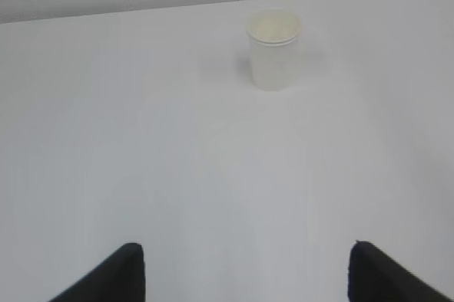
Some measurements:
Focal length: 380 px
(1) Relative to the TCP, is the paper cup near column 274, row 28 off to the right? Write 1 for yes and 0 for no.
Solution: 1
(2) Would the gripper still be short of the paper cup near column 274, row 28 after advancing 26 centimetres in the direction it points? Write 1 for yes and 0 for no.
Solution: 1
